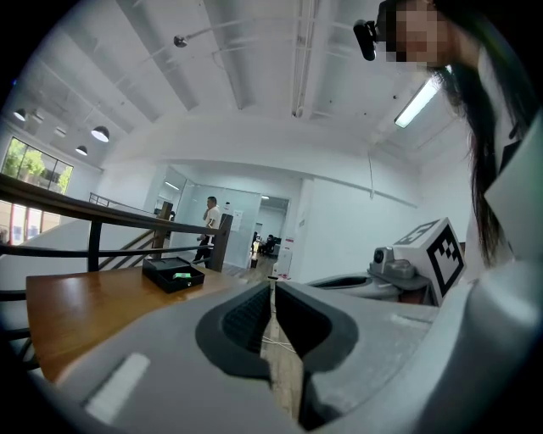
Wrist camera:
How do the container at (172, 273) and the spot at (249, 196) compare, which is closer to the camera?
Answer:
The container at (172, 273)
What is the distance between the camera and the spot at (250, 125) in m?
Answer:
2.10 metres
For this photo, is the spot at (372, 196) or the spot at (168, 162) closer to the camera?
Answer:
The spot at (372, 196)
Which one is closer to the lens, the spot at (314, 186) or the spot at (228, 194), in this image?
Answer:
The spot at (314, 186)
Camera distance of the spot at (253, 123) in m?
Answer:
2.11 metres
